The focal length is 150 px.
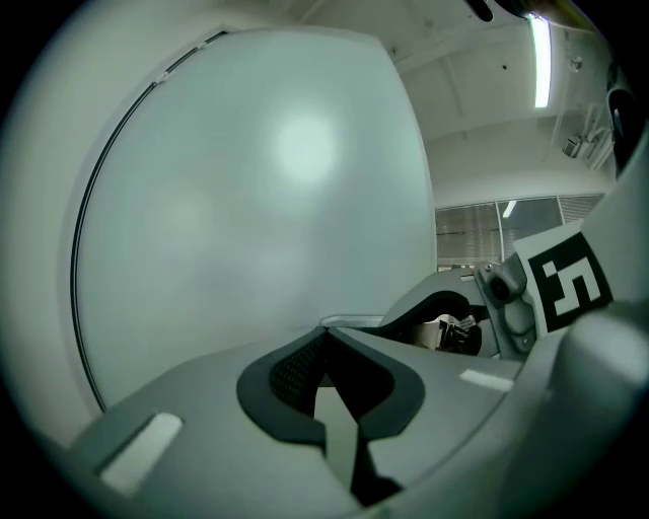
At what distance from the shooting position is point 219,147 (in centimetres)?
31.2

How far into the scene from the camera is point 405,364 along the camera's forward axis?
0.198 feet

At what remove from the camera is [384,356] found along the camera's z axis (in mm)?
68

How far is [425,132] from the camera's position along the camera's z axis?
7.781ft

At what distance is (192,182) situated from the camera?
0.290m

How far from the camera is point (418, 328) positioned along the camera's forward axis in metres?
0.131

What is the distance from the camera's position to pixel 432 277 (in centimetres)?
13.0

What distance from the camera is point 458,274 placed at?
111mm

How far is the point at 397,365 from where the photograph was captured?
0.196 feet
